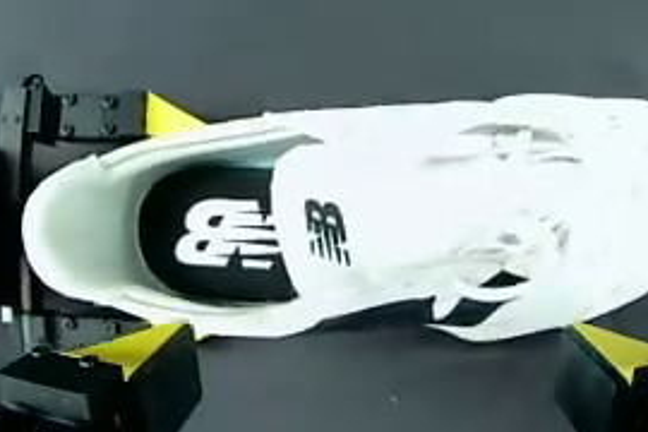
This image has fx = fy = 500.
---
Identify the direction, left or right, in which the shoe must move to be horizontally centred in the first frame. left
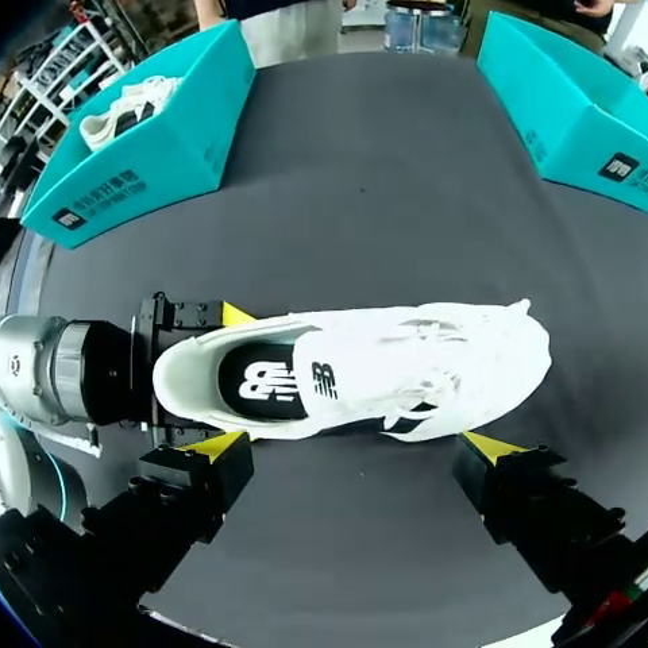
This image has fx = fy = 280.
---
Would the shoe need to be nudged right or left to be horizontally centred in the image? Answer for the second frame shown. left
